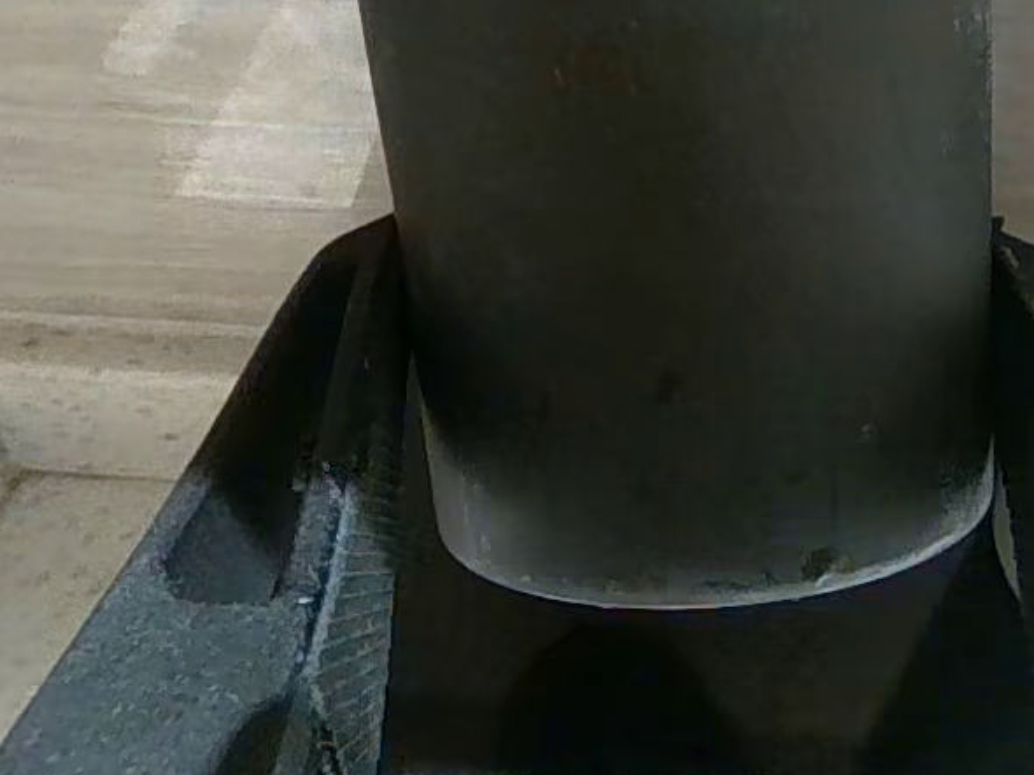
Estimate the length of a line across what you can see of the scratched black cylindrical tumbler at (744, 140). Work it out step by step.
True size ≈ 6.1 cm
Opposite edges: (385, 142), (988, 139)
Size in pixels = √((988 - 385)² + (142 - 139)²) = 603 px
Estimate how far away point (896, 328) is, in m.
0.11
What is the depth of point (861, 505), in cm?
11.3
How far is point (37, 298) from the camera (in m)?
0.26
